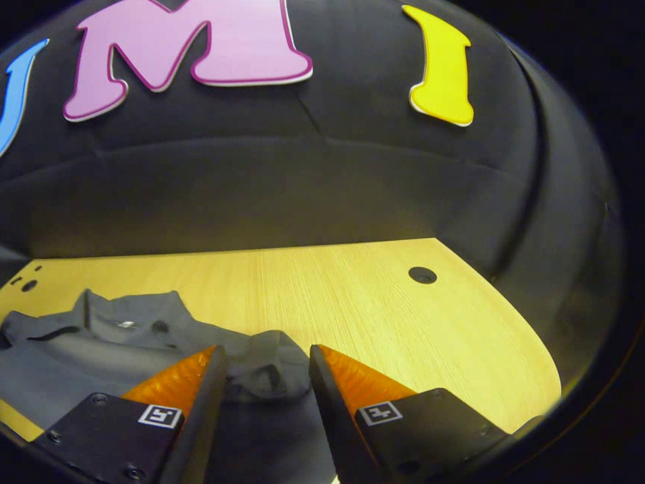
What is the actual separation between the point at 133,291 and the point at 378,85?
0.526m

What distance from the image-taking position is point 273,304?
31.9 cm

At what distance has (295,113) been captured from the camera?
281 mm

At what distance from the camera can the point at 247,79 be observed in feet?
0.750

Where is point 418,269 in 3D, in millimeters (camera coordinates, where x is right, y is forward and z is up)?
(178, 416, -55)

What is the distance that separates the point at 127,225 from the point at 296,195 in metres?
0.306

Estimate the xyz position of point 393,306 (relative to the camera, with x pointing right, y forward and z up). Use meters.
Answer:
(0.107, 0.331, -0.103)

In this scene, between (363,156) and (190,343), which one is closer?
(190,343)

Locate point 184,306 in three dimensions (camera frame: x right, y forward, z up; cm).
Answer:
(-18.9, 28.7, -10.5)

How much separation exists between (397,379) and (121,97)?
1.719 ft

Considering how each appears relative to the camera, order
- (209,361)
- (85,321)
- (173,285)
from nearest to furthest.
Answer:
(209,361) → (85,321) → (173,285)

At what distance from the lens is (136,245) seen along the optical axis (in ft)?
1.172

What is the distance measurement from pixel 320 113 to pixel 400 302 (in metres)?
0.321

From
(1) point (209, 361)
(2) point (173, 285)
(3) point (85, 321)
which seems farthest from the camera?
(2) point (173, 285)

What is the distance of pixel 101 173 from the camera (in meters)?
0.241

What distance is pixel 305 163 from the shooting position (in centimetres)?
33.8

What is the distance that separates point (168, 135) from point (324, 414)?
369 millimetres

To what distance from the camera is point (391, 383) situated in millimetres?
96

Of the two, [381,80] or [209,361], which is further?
[381,80]

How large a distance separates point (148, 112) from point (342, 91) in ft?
0.869

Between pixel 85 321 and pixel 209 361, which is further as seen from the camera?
pixel 85 321

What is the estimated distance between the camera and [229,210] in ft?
1.183

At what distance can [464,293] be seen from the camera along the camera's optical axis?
0.361 meters
